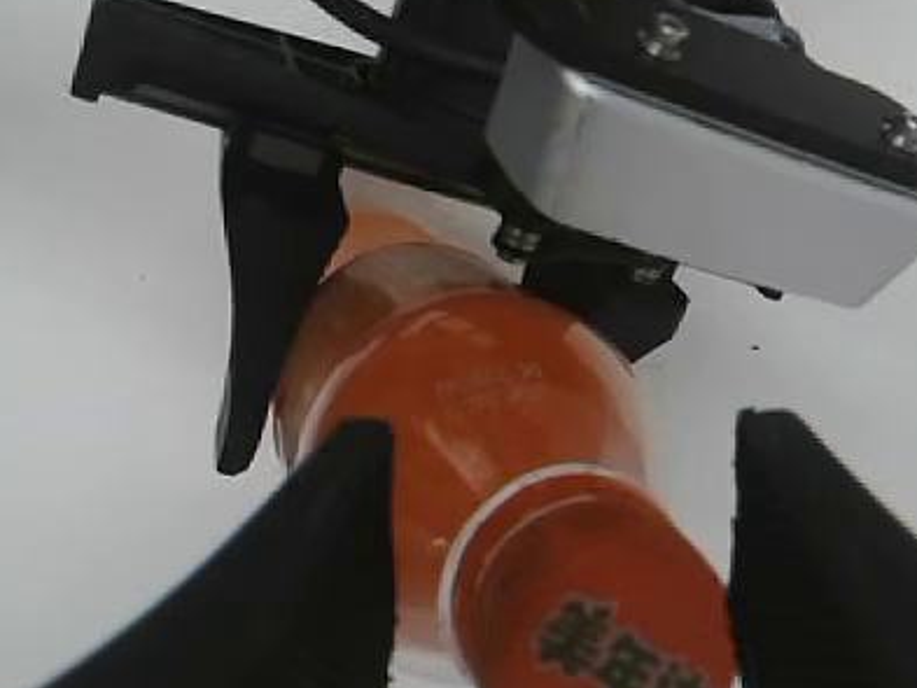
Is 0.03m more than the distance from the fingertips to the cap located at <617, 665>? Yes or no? Yes
